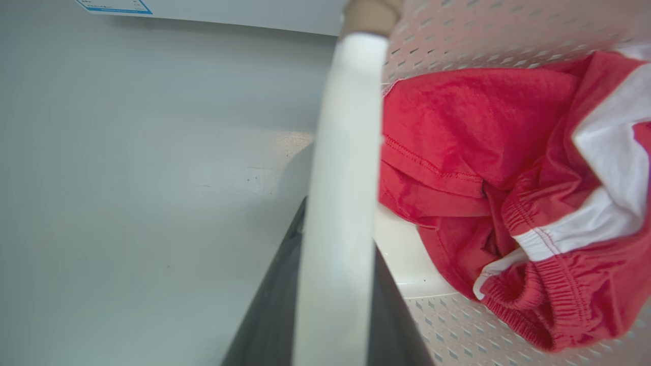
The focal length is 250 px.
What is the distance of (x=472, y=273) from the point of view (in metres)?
0.194

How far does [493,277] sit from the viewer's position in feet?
0.591
